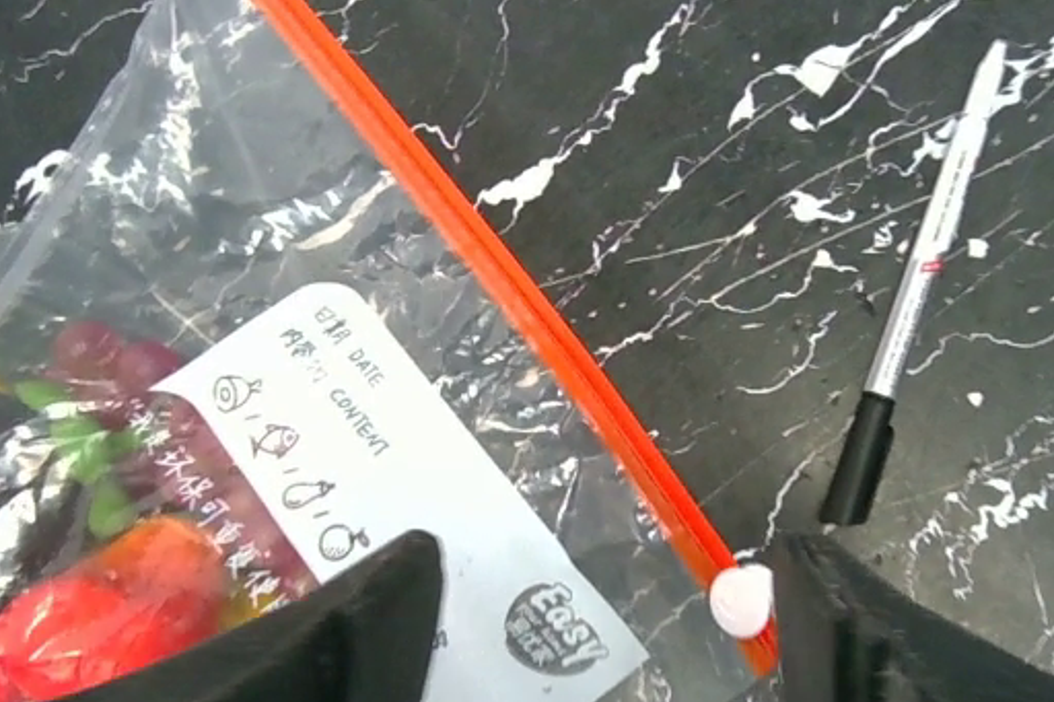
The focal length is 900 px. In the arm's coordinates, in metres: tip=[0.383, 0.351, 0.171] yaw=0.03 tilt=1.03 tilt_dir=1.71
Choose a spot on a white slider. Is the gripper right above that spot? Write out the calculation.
White slider: pixel (738, 600)
Spot straight below the gripper: (670, 556)
Offset right in the picture ≈ 0.017 m
Offset up in the picture ≈ -0.011 m
Picture right, in the arm's axes = (cos(yaw), sin(yaw)) = (cos(0.03), sin(0.03)) = (1.000, 0.030)
Picture up, in the arm's axes = (-sin(yaw), cos(yaw)) = (-0.030, 1.000)
Move = offset right × picture right + offset up × picture up = 0.017 × (1.000, 0.030) + (-0.011) × (-0.030, 1.000) = (0.017, -0.010) m
Target = tip + move = (0.383, 0.351) + (0.017, -0.010) = (0.400, 0.341) m
Distance to move = √(0.017² + (-0.010)²) = 0.01972 m
Lined up (within 0.02 m)? 0.01972 < 0.02, so yes
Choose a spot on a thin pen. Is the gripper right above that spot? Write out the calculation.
Thin pen: pixel (925, 283)
Spot straight below the gripper: (670, 556)
Offset right in the picture ≈ 0.073 m
Offset up in the picture ≈ 0.085 m
Picture right, in the arm's axes = (cos(yaw), sin(yaw)) = (cos(0.03), sin(0.03)) = (1.000, 0.030)
Picture up, in the arm's axes = (-sin(yaw), cos(yaw)) = (-0.030, 1.000)
Move = offset right × picture right + offset up × picture up = 0.073 × (1.000, 0.030) + 0.085 × (-0.030, 1.000) = (0.070, 0.087) m
Target = tip + move = (0.383, 0.351) + (0.070, 0.087) = (0.453, 0.438) m
Distance to move = √(0.070² + 0.087²) = 0.112 m
Lined up (within 0.02 m)? 0.112 ≥ 0.02, so no
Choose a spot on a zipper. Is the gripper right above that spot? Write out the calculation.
Zipper: pixel (482, 272)
Spot straight below the gripper: (670, 556)
Offset right in the picture ≈ -0.050 m
Offset up in the picture ≈ 0.077 m
Picture right, in the arm's axes = (cos(yaw), sin(yaw)) = (cos(0.03), sin(0.03)) = (1.000, 0.030)
Picture up, in the arm's axes = (-sin(yaw), cos(yaw)) = (-0.030, 1.000)
Move = offset right × picture right + offset up × picture up = -0.050 × (1.000, 0.030) + 0.077 × (-0.030, 1.000) = (-0.052, 0.075) m
Target = tip + move = (0.383, 0.351) + (-0.052, 0.075) = (0.331, 0.426) m
Distance to move = √((-0.052)² + 0.075²) = 0.091 m
Lined up (within 0.02 m)? 0.091 ≥ 0.02, so no
